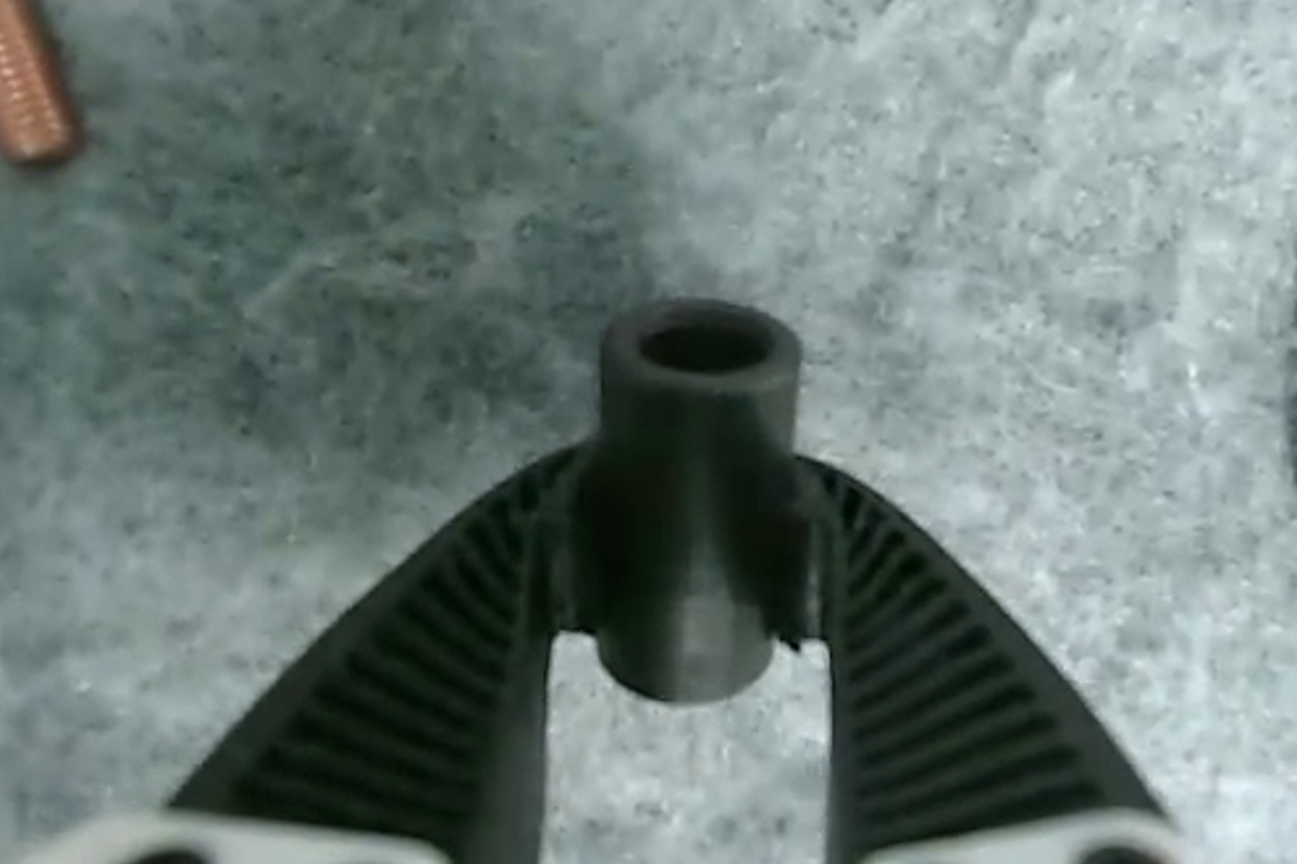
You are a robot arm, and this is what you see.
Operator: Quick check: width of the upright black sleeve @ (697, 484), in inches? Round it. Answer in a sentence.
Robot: From the image, the width of the upright black sleeve @ (697, 484) is estimated at 1 inch.
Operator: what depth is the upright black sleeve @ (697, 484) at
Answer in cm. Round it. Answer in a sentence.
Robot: The upright black sleeve @ (697, 484) is at a depth of 10 centimetres.
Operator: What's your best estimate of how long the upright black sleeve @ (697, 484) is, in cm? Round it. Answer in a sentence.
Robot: The longest measurement of the upright black sleeve @ (697, 484) is around 4 centimetres.
